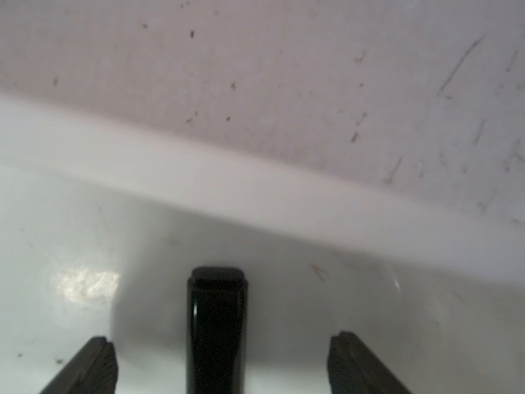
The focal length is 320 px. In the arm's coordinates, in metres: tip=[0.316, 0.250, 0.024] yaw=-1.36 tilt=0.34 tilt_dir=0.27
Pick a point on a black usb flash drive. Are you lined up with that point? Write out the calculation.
Black usb flash drive: at (215, 360)
Going straight down, the gripper lands at: (221, 353)
Error right in the image ≈ -0.003 m
Error up in the image ≈ -0.003 m
Image right, in the arm's axes = (cos(yaw), sin(yaw)) = (cos(-1.36), sin(-1.36)) = (0.209, -0.978)
Image up, in the arm's axes = (-sin(yaw), cos(yaw)) = (0.978, 0.209)
Move = error right · image right + error up · image up = -0.003 · (0.209, -0.978) + (-0.003) · (0.978, 0.209) = (-0.004, 0.002) m
Goal = tip + move = (0.316, 0.250) + (-0.004, 0.002) = (0.312, 0.252) m
Length of the move = √((-0.004)² + 0.002²) = 0.004 m
Lined up (within 0.02 m)? 0.004 < 0.02, so yes
